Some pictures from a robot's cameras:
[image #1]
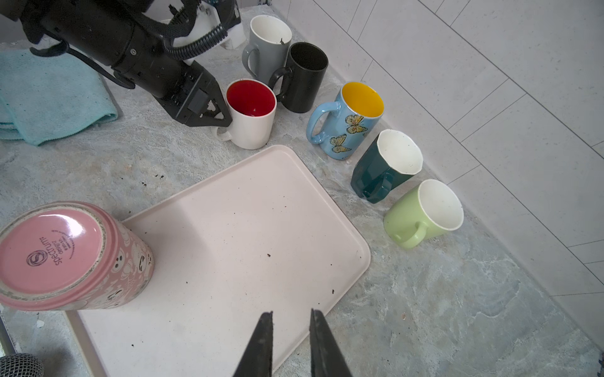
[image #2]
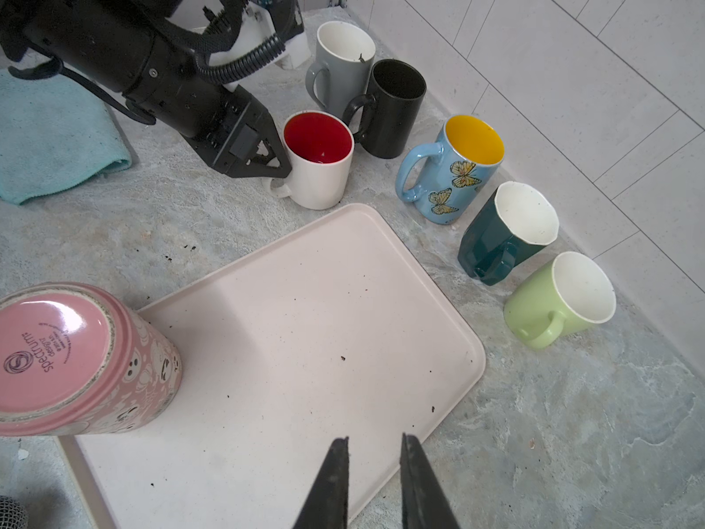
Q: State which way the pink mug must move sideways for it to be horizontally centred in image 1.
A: Right.
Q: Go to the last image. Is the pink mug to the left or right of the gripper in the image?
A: Left.
